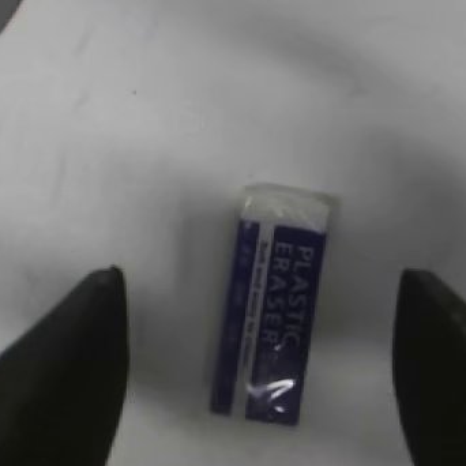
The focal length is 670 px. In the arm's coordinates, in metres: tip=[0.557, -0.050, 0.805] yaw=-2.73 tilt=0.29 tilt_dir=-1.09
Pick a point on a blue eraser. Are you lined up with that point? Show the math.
Blue eraser: at (273, 304)
Going straight down, the gripper lands at: (261, 296)
Offset right in the image ≈ 0.003 m
Offset up in the image ≈ -0.001 m
Image right, in the arm's axes = (cos(yaw), sin(yaw)) = (cos(-2.73), sin(-2.73)) = (-0.916, -0.400)
Image up, in the arm's axes = (-sin(yaw), cos(yaw)) = (0.400, -0.916)
Move = offset right × image right + offset up × image up = 0.003 × (-0.916, -0.400) + (-0.001) × (0.400, -0.916) = (-0.003, 0.000) m
Target = tip + move = (0.557, -0.050) + (-0.003, 0.000) = (0.554, -0.050) m
Distance to move = √((-0.003)² + 0.000²) = 0.003 m
Lined up (within 0.02 m)? 0.003 < 0.02, so yes
